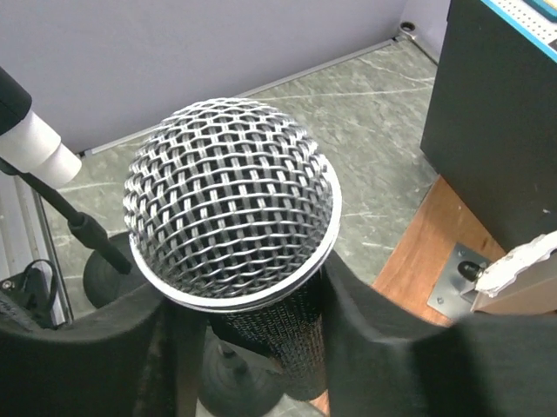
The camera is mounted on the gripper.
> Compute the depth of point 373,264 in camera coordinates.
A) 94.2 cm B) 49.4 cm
B) 49.4 cm
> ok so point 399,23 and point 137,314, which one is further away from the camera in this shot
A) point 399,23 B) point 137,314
A) point 399,23
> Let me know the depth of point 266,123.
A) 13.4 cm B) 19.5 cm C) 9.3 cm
C) 9.3 cm
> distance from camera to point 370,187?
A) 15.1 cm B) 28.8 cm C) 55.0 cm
C) 55.0 cm
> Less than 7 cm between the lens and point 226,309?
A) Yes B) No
B) No
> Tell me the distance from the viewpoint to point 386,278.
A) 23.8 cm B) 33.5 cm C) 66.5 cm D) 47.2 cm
D) 47.2 cm
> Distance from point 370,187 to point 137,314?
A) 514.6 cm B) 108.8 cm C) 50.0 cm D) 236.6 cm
C) 50.0 cm
